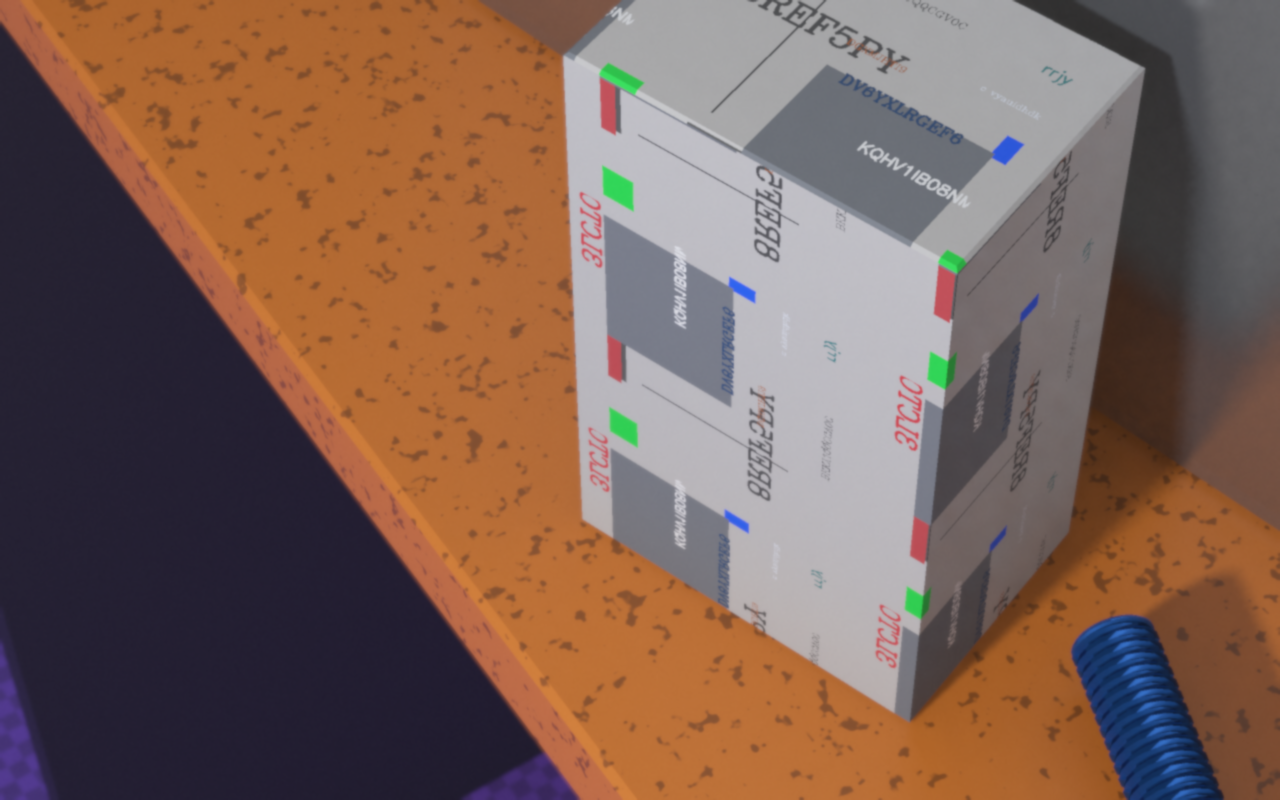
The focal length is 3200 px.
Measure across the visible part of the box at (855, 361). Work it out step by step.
Actual size ≈ 11.3 cm
Endpoints: (576, 361), (1096, 361)
Size in the image = 1096 - 576 = 520 px
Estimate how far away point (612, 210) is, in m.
0.65
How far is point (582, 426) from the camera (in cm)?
72.0
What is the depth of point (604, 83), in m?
0.62
